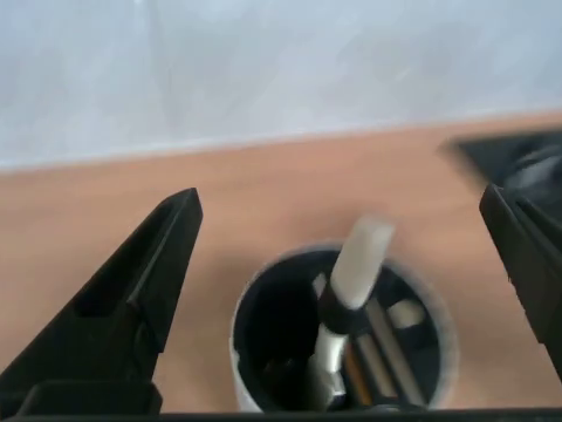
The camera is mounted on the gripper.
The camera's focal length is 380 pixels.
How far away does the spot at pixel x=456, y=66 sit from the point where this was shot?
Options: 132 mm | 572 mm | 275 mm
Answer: 572 mm
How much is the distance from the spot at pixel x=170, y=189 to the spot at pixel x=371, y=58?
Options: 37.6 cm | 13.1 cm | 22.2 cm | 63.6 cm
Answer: 37.6 cm
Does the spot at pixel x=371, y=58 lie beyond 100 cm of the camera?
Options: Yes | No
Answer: No
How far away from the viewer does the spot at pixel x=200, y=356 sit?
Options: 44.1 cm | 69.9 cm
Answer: 44.1 cm
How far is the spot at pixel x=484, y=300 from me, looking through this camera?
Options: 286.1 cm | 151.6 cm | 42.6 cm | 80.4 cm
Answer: 42.6 cm
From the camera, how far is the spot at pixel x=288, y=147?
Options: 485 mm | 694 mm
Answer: 694 mm
